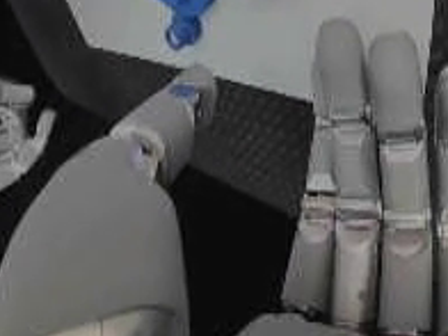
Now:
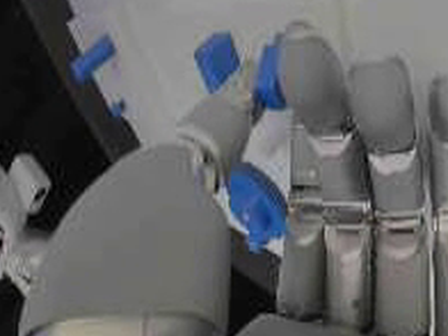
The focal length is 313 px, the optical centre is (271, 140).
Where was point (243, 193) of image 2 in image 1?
out of view
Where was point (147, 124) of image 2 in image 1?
out of view
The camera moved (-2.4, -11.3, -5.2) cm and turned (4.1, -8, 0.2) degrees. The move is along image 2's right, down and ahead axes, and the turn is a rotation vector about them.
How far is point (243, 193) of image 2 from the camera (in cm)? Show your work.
In image 1: out of view, so can't triangulate
Estimated depth ≈ 22.7 cm
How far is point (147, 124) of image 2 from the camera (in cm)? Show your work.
In image 1: out of view, so can't triangulate
Estimated depth ≈ 29.5 cm
